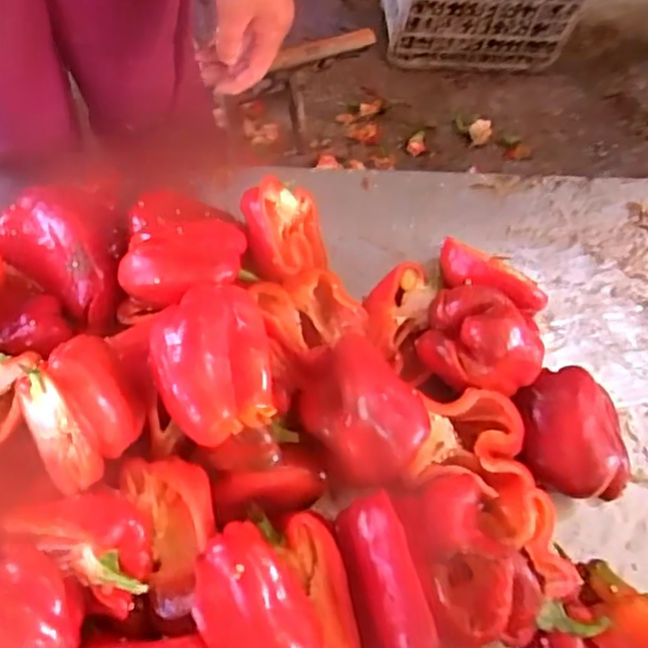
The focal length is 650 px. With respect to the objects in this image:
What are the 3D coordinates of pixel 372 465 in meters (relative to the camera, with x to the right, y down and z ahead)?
(0.032, 0.101, 0.516)

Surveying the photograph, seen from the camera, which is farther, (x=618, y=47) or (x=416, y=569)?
(x=618, y=47)

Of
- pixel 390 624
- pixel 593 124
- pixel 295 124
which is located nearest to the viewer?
pixel 390 624

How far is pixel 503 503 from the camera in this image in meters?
0.533

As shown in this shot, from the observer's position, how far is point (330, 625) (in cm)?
47.1

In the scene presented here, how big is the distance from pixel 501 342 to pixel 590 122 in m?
1.224

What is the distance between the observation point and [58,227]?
22.13 inches

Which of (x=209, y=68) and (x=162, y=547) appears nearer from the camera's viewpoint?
(x=162, y=547)

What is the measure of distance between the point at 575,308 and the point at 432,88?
0.942 metres

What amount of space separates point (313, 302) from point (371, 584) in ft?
0.742

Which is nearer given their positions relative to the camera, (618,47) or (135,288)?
(135,288)

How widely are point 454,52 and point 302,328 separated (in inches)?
42.57

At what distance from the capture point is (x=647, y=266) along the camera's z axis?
0.728 m

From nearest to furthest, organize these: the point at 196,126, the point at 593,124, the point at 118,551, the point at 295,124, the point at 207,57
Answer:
the point at 118,551 → the point at 207,57 → the point at 196,126 → the point at 295,124 → the point at 593,124

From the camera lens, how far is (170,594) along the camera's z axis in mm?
449

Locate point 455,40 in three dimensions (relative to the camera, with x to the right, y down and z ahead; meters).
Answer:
(0.286, -0.624, 1.399)

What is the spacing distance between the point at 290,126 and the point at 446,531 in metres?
0.881

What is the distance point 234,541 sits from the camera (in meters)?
0.437

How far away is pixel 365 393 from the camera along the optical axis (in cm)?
50.7

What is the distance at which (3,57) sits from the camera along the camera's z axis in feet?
1.768

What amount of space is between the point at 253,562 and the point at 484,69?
4.491 feet

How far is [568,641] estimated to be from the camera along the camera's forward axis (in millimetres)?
530

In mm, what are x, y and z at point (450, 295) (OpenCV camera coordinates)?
(106, -28, 585)
